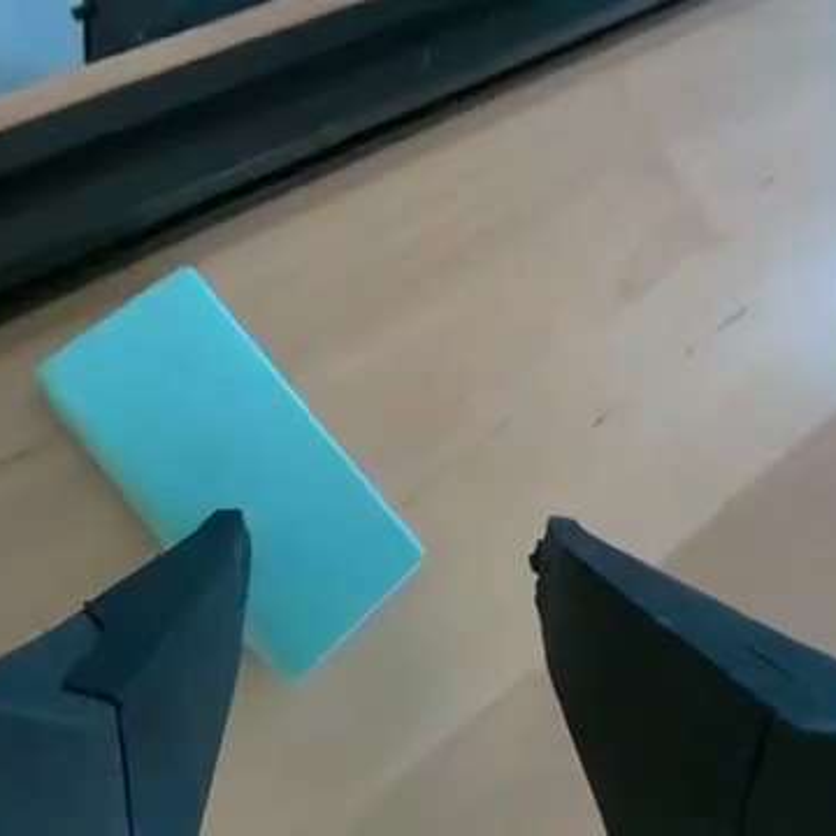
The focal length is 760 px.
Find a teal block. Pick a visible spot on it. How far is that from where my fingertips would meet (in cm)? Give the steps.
Where the fingertips would meet: at (385, 558), depth ≈ 11.0 cm
Teal block: at (193, 421), depth ≈ 11.6 cm
Forward = object depth - fingertip depth = 11.6 - 11.0 = 0.6 cm
Right of the fingertips ≈ -2.9 cm
Down from the fingertips ≈ -2.0 cm
Total distance = √(forward² + right² + down²) = √(0.6² + (-2.9)² + (-2.0)²) = 3.6 cm
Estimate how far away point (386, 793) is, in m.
0.123
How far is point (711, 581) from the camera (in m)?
0.153
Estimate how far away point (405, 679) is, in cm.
12.8
